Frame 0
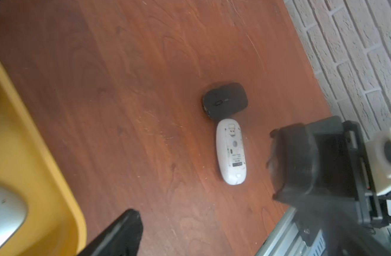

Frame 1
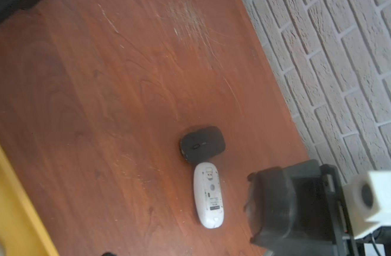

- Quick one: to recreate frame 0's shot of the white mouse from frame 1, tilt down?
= yes
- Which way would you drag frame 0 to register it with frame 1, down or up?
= down
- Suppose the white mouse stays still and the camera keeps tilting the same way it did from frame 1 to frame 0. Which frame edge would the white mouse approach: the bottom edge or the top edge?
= the top edge
